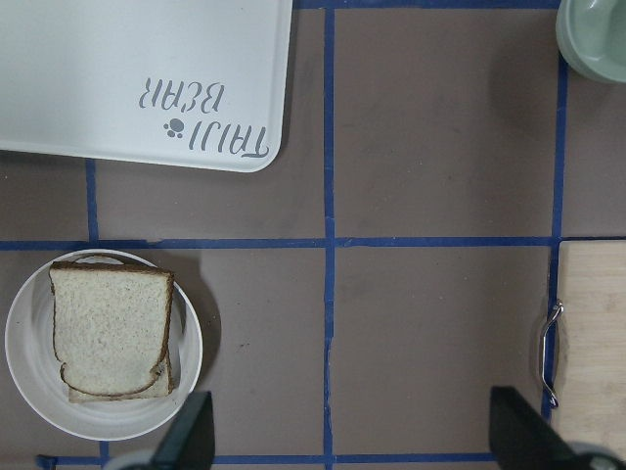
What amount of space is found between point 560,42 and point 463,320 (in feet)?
0.96

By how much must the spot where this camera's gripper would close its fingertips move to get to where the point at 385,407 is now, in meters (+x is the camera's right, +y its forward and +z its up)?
(0.062, 0.333, -0.132)

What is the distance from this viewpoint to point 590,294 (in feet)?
1.54

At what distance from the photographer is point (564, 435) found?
486 mm

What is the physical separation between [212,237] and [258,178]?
0.257 ft

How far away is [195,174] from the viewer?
46.7 centimetres

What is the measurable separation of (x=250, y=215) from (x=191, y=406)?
0.35 metres

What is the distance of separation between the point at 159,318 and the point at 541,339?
39.9cm

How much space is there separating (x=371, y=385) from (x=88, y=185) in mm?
365

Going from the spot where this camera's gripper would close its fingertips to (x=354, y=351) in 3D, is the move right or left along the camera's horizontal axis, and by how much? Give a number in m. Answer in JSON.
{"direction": "right", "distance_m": 0.028}

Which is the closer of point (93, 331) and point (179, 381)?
point (93, 331)

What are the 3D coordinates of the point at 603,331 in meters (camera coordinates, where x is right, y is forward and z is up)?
(0.299, 0.472, -0.104)

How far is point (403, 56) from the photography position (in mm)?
457

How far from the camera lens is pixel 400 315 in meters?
0.48

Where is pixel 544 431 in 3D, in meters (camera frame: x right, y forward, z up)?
(0.058, 0.116, -0.051)

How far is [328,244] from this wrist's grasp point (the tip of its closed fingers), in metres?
0.32

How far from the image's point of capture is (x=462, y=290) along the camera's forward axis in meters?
0.48

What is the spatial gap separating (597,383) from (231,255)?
0.41m

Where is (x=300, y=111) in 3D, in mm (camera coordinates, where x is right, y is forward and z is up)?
(-18, 461, 123)

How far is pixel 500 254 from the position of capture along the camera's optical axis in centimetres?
47.8

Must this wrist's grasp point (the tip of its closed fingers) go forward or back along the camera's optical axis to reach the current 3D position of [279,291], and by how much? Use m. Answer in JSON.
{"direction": "forward", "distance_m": 0.320}

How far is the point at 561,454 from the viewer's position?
10.9 cm

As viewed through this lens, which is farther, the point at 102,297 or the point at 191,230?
the point at 191,230

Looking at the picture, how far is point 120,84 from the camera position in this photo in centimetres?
45.5

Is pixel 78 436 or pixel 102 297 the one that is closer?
pixel 102 297
